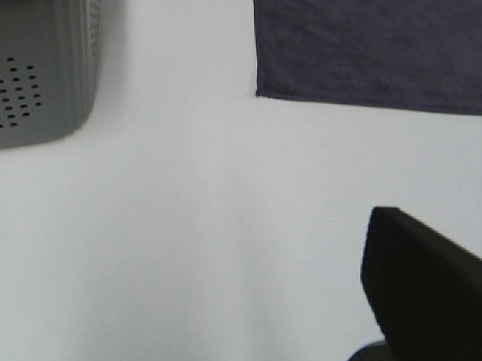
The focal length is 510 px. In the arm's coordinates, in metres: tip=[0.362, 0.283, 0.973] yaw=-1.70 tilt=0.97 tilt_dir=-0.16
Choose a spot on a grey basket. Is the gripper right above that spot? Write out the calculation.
Grey basket: pixel (14, 83)
Going straight down, the gripper lands: below the picture
Offset right in the picture ≈ -0.096 m
Offset up in the picture ≈ 0.163 m
Picture right, in the arm's axes = (cos(yaw), sin(yaw)) = (cos(-1.70), sin(-1.70)) = (-0.129, -0.992)
Picture up, in the arm's axes = (-sin(yaw), cos(yaw)) = (0.992, -0.129)
Move = offset right * picture right + offset up * picture up = -0.096 * (-0.129, -0.992) + 0.163 * (0.992, -0.129) = (0.174, 0.074) m
New position = tip + move = (0.362, 0.283) + (0.174, 0.074) = (0.536, 0.357) m
Length of the move = sqrt(0.174^2 + 0.074^2) = 0.189 m
Lined up (within 0.02 m)? 0.189 >= 0.02, so no
